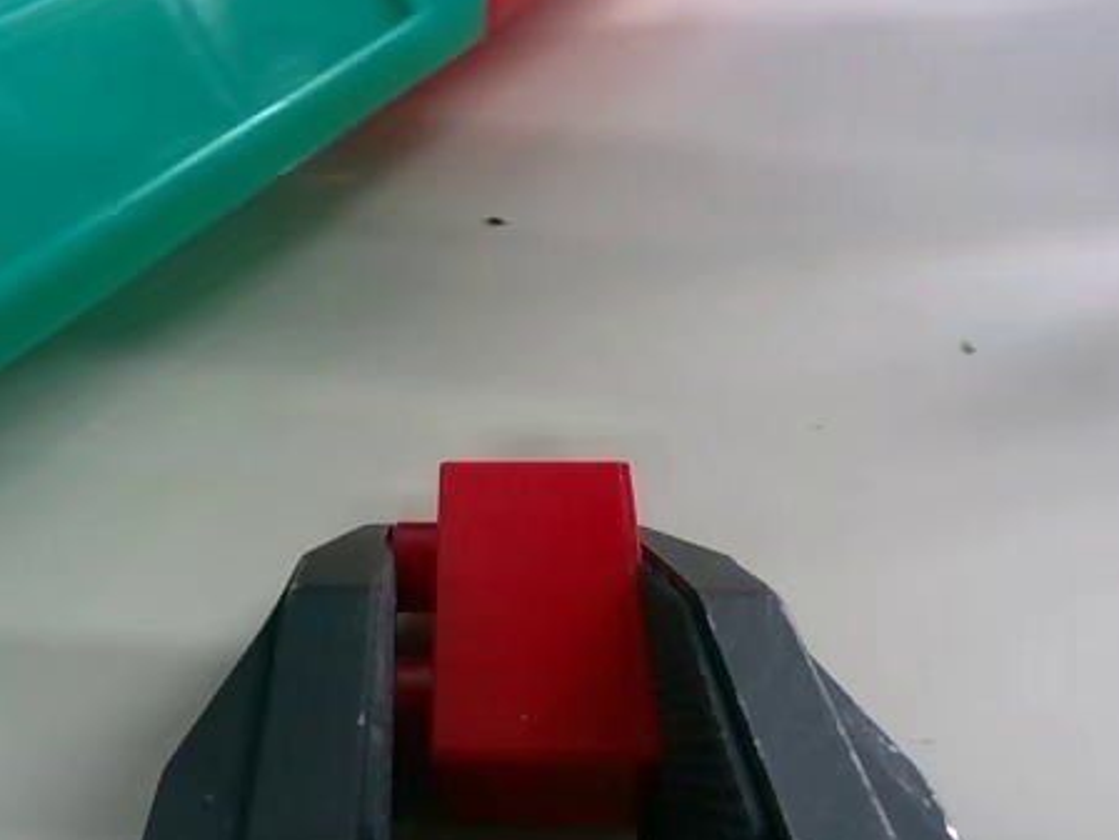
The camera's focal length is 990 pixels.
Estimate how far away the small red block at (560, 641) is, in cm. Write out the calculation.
Physical size ≈ 1.7 cm
Edge pixels: (433, 641), (645, 641)
Apparent size = 645 − 433 = 212 px
Depth = focal length × physical size / apparent size = 990 × 1.7 / 212 = 7.9 cm
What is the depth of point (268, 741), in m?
0.064
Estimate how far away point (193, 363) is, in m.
0.129
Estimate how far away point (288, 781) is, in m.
0.062
